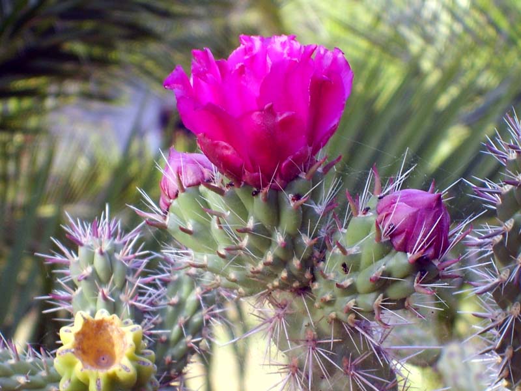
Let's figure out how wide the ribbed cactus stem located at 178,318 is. Approx. 24 mm
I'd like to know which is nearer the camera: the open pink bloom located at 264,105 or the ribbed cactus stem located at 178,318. The open pink bloom
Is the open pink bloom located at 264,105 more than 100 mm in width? No
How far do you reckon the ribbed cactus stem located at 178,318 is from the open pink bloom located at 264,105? Approx. 103 mm
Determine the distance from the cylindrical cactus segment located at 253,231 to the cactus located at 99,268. Approx. 73 mm
